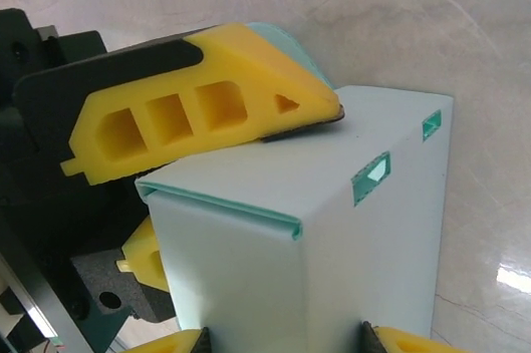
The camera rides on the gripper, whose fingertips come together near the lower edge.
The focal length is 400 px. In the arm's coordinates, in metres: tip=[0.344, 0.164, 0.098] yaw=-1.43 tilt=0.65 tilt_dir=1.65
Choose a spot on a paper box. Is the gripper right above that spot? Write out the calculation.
Paper box: pixel (294, 290)
Going straight down, the gripper lands at: (285, 348)
Offset right in the image ≈ 0.010 m
Offset up in the image ≈ 0.027 m
Image right, in the arm's axes = (cos(yaw), sin(yaw)) = (cos(-1.43), sin(-1.43)) = (0.140, -0.990)
Image up, in the arm's axes = (-sin(yaw), cos(yaw)) = (0.990, 0.140)
Move = offset right * image right + offset up * image up = 0.010 * (0.140, -0.990) + 0.027 * (0.990, 0.140) = (0.028, -0.006) m
Target = tip + move = (0.344, 0.164) + (0.028, -0.006) = (0.372, 0.158) m
Distance to move = sqrt(0.028^2 + (-0.006)^2) = 0.029 m
Lined up (within 0.02 m)? 0.029 >= 0.02, so no
